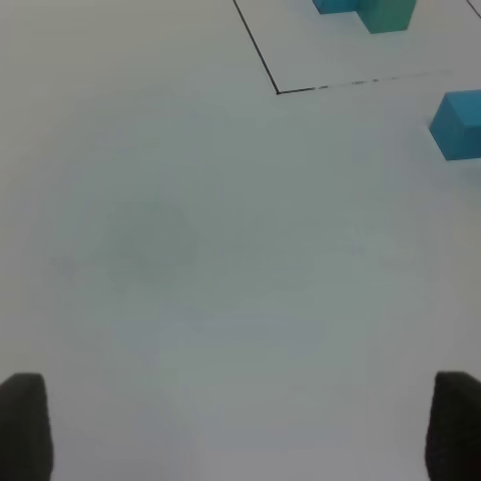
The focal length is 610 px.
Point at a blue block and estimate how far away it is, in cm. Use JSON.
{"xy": [469, 125], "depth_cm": 46.2}
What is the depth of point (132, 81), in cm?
52.4
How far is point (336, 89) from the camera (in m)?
0.538
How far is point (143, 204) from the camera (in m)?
0.439
